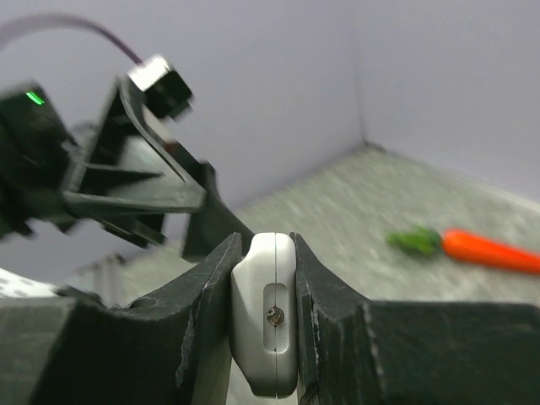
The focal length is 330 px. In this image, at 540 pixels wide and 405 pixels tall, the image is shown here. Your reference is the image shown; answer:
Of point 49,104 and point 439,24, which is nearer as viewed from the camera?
point 49,104

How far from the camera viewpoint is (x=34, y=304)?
0.03m

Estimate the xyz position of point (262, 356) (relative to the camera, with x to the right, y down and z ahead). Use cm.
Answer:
(-0.4, 4.3, 9.1)

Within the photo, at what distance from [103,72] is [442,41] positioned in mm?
641

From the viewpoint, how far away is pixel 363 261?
580 millimetres

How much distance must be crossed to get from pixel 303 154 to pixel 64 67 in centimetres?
55.6

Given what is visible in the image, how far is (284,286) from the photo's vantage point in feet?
0.31

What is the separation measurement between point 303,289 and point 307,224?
620 millimetres

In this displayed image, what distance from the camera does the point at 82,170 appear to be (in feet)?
0.66

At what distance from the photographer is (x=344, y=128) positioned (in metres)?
0.92

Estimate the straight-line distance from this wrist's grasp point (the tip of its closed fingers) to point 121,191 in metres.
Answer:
0.11

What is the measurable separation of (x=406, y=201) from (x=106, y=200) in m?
0.62

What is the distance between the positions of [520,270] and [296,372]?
53.4 centimetres

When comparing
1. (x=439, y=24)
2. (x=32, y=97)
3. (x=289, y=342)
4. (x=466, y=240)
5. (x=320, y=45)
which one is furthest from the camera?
(x=320, y=45)

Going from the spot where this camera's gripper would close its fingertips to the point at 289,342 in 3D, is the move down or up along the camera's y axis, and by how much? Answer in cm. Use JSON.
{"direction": "down", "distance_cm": 2.1}

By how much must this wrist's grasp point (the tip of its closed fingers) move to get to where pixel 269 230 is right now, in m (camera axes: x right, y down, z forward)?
(-0.009, 0.046, 0.561)

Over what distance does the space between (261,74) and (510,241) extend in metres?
0.59

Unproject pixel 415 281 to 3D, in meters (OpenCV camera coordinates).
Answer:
(0.219, 0.127, 0.519)

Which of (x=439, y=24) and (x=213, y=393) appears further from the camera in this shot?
(x=439, y=24)

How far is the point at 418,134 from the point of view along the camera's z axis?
0.79m

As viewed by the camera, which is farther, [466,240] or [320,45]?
[320,45]

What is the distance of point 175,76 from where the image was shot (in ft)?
0.95

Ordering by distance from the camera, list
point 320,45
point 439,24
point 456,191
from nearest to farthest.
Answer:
point 439,24 → point 456,191 → point 320,45

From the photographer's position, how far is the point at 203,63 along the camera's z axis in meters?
0.68

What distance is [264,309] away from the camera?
94 mm

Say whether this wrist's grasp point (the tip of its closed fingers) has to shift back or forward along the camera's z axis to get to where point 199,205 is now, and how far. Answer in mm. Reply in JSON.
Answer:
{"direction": "forward", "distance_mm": 43}

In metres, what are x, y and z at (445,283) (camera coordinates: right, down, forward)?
(0.260, 0.127, 0.504)
